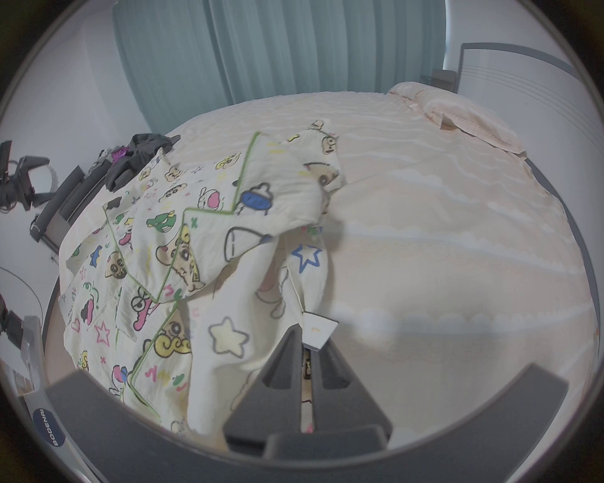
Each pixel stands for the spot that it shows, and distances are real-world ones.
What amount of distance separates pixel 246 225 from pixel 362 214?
0.349ft

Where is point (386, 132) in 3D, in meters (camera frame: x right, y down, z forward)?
(0.169, -0.218, 0.265)

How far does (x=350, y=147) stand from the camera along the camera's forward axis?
0.230 meters

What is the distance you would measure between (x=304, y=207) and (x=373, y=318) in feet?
0.281

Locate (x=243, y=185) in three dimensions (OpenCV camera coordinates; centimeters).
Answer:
(-3.4, -3.3, 9.0)

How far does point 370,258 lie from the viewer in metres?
0.122

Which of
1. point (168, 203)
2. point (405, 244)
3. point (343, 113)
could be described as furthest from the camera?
point (343, 113)

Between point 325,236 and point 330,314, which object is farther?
point 325,236

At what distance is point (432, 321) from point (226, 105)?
77.51 inches

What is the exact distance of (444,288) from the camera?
0.095m

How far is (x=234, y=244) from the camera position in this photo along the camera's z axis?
93 mm

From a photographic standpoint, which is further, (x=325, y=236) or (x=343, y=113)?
(x=343, y=113)

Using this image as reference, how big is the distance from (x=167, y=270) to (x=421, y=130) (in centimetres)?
50.4

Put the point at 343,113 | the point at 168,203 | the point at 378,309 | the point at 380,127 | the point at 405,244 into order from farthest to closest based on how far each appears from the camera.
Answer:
the point at 343,113 > the point at 380,127 > the point at 168,203 > the point at 405,244 > the point at 378,309

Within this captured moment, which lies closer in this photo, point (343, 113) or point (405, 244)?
point (405, 244)

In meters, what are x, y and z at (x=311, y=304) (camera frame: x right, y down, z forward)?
(0.006, 0.037, 0.092)

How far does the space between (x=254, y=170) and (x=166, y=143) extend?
61.6 centimetres

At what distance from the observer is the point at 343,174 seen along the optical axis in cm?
18.5

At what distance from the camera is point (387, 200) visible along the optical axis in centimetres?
14.9

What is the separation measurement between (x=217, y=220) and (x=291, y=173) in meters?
0.054

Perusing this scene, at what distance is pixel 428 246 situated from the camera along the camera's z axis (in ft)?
0.384

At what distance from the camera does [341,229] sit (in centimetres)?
14.4

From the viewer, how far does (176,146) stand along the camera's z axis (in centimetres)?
45.5
